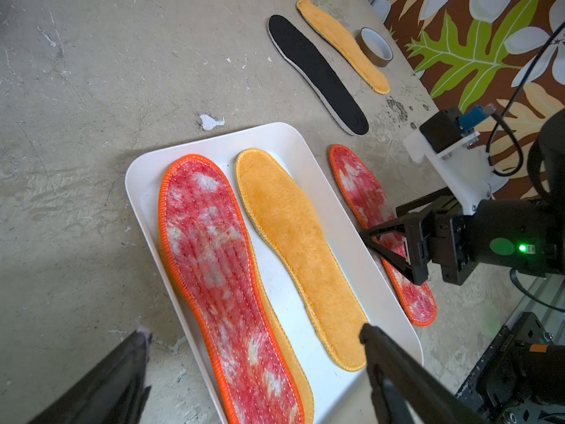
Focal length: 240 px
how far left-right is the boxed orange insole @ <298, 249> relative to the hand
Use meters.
Right by 0.039 m
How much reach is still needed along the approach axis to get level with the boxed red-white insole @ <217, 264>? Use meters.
0.097 m
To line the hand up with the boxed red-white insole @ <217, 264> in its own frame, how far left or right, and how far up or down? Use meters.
Left by 0.036 m; down by 0.042 m
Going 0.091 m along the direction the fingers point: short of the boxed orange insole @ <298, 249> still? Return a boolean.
True
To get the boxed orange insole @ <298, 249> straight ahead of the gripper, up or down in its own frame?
Down
